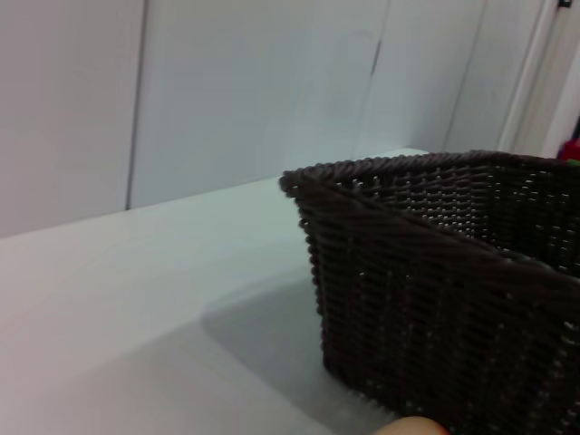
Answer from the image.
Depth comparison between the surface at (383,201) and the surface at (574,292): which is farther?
the surface at (383,201)
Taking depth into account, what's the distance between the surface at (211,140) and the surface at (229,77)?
6.2 centimetres
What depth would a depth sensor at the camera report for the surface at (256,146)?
60.6 centimetres
